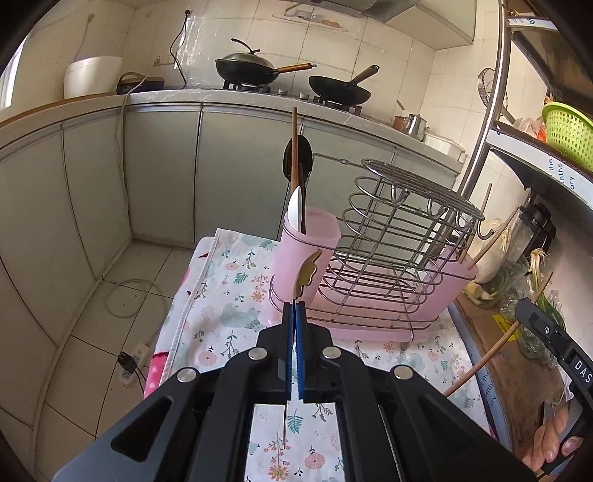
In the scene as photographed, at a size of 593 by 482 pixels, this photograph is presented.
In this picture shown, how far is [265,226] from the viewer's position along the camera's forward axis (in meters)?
1.01

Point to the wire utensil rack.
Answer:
(400, 237)

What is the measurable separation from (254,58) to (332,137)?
0.55 m

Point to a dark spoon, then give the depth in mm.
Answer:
(302, 159), 223 mm

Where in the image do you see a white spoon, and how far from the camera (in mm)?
(296, 207), 212 mm

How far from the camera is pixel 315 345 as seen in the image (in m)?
0.09

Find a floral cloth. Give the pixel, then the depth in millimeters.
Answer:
(229, 281), 355 millimeters

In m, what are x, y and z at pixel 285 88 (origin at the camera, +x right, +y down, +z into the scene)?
(-0.055, -0.963, 1.100)

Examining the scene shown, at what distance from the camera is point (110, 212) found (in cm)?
76.1

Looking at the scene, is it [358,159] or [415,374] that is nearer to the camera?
[415,374]

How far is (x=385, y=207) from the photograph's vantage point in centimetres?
96.5

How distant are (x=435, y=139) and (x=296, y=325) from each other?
1.23 meters

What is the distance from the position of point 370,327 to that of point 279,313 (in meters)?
0.13

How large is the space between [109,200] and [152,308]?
1.662 ft

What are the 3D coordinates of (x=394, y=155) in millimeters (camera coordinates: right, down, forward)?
(417, -399, 826)

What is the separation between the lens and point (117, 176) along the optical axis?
0.75 meters

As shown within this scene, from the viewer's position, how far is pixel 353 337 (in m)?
0.29

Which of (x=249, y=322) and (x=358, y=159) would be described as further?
(x=358, y=159)

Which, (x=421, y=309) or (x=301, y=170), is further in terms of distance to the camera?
(x=421, y=309)

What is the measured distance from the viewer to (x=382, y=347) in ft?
1.04

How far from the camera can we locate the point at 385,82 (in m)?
1.05
